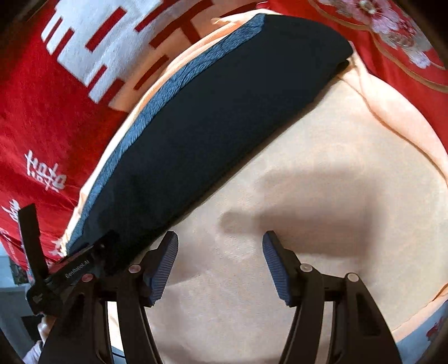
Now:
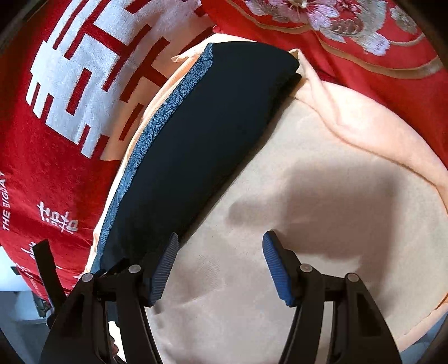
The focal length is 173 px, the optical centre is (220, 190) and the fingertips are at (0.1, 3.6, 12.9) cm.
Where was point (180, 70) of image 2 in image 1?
[219, 31]
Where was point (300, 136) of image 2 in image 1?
[341, 113]
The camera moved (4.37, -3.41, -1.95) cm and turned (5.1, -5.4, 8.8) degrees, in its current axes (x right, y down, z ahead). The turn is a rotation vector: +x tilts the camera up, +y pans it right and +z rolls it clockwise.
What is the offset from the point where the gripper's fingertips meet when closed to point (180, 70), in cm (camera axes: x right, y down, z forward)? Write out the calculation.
Same point in image 1: (219, 31)
Lens distortion: significant, but it mostly cancels in the depth
Without the rotation = (219, 31) rotated by (-5.1, 5.4, -8.8) degrees = (213, 58)
Parallax in x = 213 - 180 = 33 px
Pixels from centre = 213 - 220 = -7 px
Depth = (focal length · move right - pixels from centre · move ahead) / parallax = (173 · 4.37 - (-7) · (-1.95)) / 33 = (756.01 - 13.65) / 33 = 742.36 / 33 = 22.5 cm
Right of the camera ≈ -6.5 cm
Down from the camera ≈ -19.7 cm
Offset = (right, down, depth) - fingertips = (-6.5, -19.7, 22.5) - (0.1, 3.6, 12.9) = (-6.6, -23.3, 9.6) cm
Between the fingers? no
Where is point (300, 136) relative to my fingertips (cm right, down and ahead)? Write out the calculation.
Same point in image 1: (341, 113)
Lens distortion: too large to triangulate
Depth by eye ≈ 12.4 cm
Right of the camera ≈ 6.5 cm
Down from the camera ≈ -4.4 cm
Offset = (right, down, depth) - fingertips = (6.5, -4.4, 12.4) - (0.1, 3.6, 12.9) = (6.4, -8.0, -0.5) cm
Between the fingers? no
